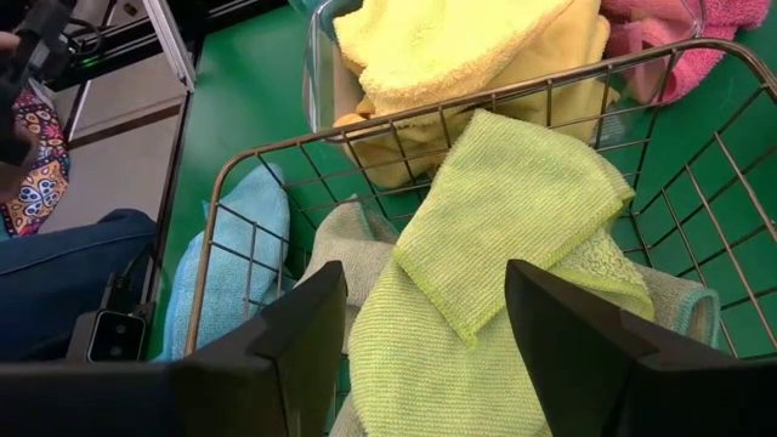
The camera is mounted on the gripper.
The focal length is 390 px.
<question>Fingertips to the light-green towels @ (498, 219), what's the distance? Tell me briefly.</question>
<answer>Something like 10.1 centimetres.</answer>
